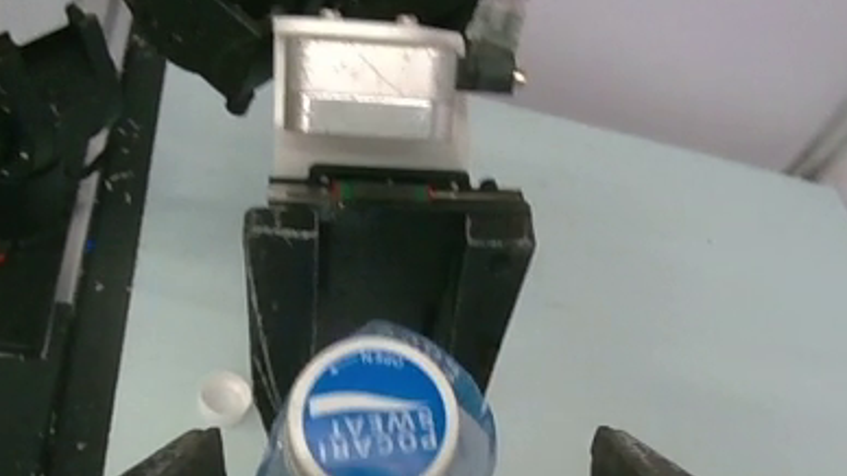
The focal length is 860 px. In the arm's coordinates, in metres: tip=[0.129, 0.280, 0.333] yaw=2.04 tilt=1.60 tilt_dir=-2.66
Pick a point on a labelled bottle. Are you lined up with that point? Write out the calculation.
Labelled bottle: pixel (380, 459)
Spot straight below the gripper: (404, 446)
Gap right in the image ~ -0.005 m
Gap up in the image ~ -0.005 m
Image right, in the arm's axes = (cos(yaw), sin(yaw)) = (cos(2.04), sin(2.04)) = (-0.452, 0.892)
Image up, in the arm's axes = (-sin(yaw), cos(yaw)) = (-0.892, -0.452)
Move = gap right * image right + gap up * image up = -0.005 * (-0.452, 0.892) + (-0.005) * (-0.892, -0.452) = (0.007, -0.002) m
Target = tip + move = (0.129, 0.280) + (0.007, -0.002) = (0.136, 0.278) m
Distance to move = sqrt(0.007**2 + (-0.002)**2) = 0.007 m
Lined up (within 0.02 m)? 0.007 < 0.02, so yes
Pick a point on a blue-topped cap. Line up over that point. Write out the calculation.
Blue-topped cap: pixel (370, 415)
Spot straight below the gripper: (404, 446)
Gap right in the image ~ -0.008 m
Gap up in the image ~ 0.000 m
Image right, in the arm's axes = (cos(yaw), sin(yaw)) = (cos(2.04), sin(2.04)) = (-0.452, 0.892)
Image up, in the arm's axes = (-sin(yaw), cos(yaw)) = (-0.892, -0.452)
Move = gap right * image right + gap up * image up = -0.008 * (-0.452, 0.892) + 0.000 * (-0.892, -0.452) = (0.004, -0.007) m
Target = tip + move = (0.129, 0.280) + (0.004, -0.007) = (0.133, 0.273) m
Distance to move = sqrt(0.004**2 + (-0.007)**2) = 0.008 m
Lined up to begin with (within 0.02 m)? 0.008 < 0.02, so yes
